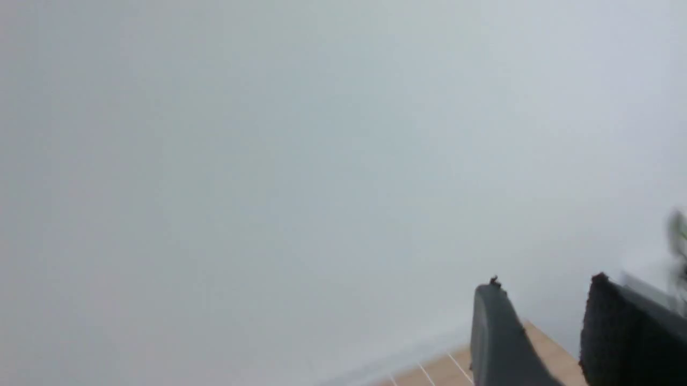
In this image, the depth of the wall at [268, 161] is roughly 60.0 centimetres.
The camera depth at the surface at [243, 177] is 59.6 centimetres.
The surface at [40, 310] is at a depth of 56.8 centimetres.
